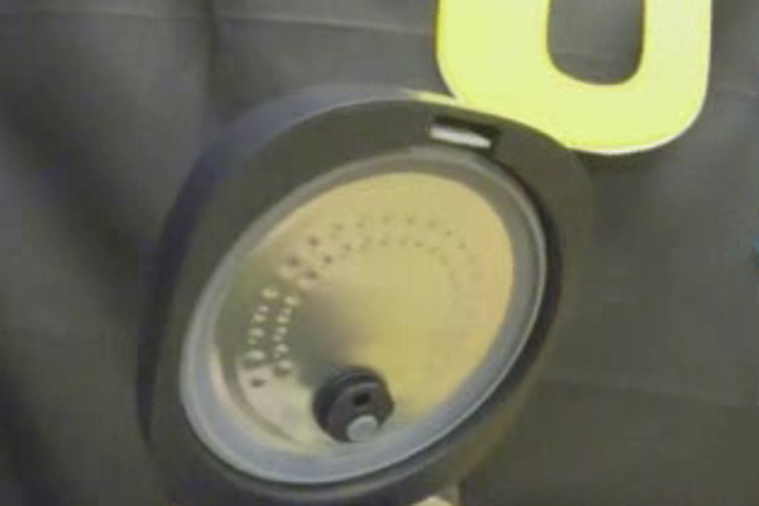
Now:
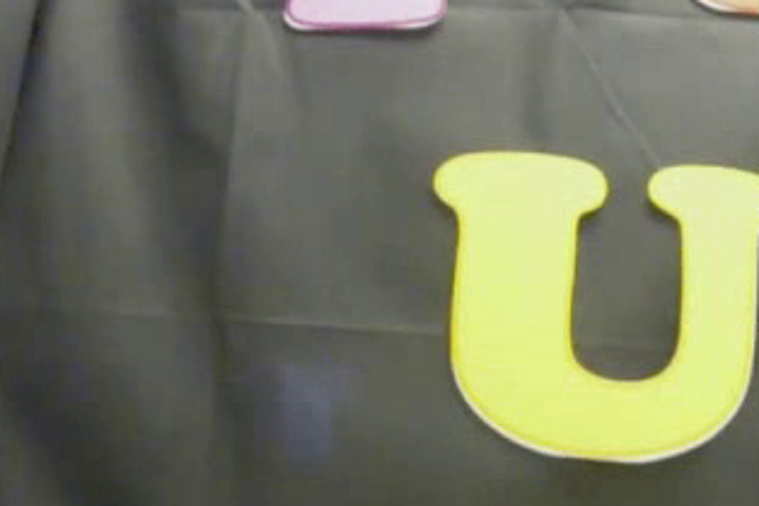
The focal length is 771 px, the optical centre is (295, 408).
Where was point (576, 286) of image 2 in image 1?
[551, 6]
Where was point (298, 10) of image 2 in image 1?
out of view
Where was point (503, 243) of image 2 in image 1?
out of view
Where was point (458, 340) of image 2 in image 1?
[442, 37]
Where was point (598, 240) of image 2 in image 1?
out of view
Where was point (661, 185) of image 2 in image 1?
out of view
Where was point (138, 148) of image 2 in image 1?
out of view
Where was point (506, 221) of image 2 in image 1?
out of view
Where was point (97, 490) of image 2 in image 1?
[75, 190]
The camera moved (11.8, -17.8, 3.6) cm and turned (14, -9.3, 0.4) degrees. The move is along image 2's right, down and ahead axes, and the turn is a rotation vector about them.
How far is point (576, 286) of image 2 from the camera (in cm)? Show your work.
Same point in image 1: (551, 6)
Lens distortion: too large to triangulate
Depth: about 74.2 cm
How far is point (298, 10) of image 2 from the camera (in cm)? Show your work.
Same point in image 1: out of view, so can't triangulate
Depth: about 82.6 cm
